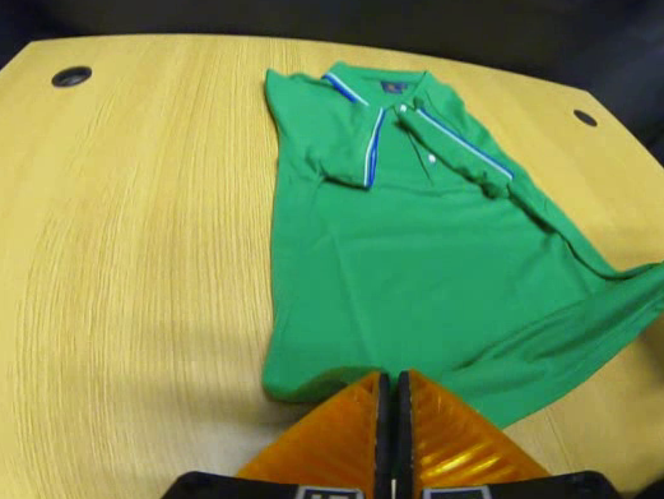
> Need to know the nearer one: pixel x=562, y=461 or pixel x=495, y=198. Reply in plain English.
Pixel x=562, y=461 is nearer.
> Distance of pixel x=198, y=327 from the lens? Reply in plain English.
Maybe 24.8 centimetres.
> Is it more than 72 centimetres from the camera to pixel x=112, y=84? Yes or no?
No.
